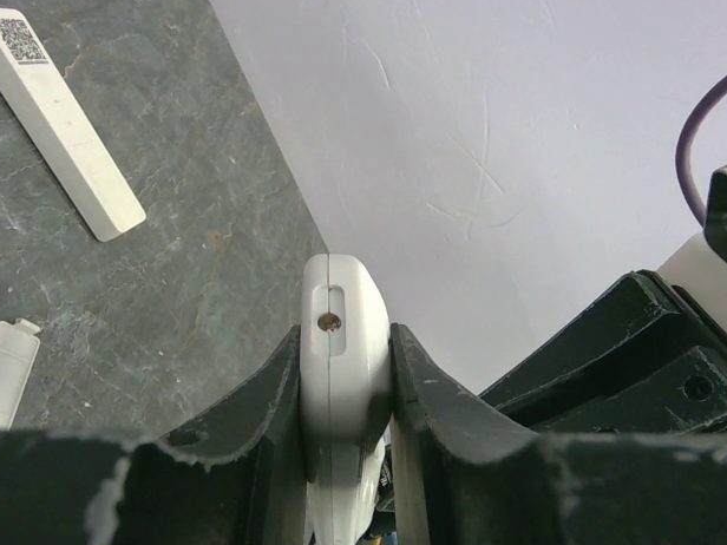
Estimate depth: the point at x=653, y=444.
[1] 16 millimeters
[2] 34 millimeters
[2]

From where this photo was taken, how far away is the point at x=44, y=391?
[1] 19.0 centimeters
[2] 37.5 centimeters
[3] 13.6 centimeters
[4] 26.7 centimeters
[4]

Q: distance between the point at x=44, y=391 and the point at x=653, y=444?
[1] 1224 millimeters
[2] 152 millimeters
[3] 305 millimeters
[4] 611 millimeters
[3]

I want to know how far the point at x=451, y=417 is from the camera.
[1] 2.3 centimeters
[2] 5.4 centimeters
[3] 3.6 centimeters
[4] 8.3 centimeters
[4]

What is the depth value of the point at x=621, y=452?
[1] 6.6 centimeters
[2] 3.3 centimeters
[2]

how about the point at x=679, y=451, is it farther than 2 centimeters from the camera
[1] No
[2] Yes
[2]

